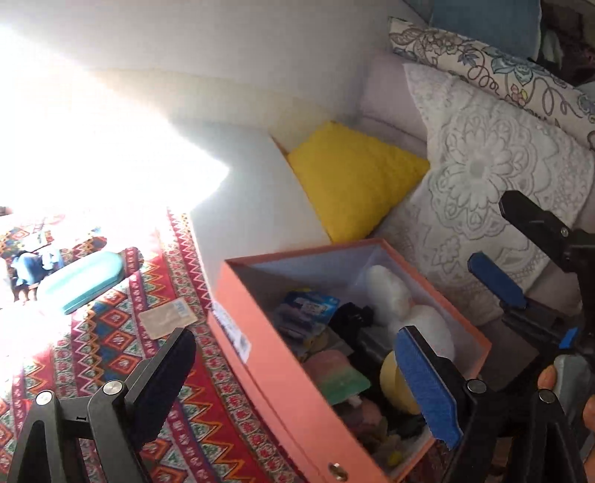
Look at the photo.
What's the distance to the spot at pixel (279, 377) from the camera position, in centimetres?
Roughly 20.2 cm.

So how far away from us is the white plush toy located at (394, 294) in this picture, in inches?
The white plush toy located at (394, 294) sits about 12.9 in away.

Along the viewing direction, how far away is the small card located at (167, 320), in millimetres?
Close to 269 mm.

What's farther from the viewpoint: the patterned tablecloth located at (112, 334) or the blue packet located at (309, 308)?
The blue packet is deeper.

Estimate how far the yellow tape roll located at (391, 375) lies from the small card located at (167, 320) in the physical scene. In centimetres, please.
Just about 28.8 cm.

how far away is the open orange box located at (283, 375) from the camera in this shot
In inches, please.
The camera is 7.8 in from the open orange box located at (283, 375).

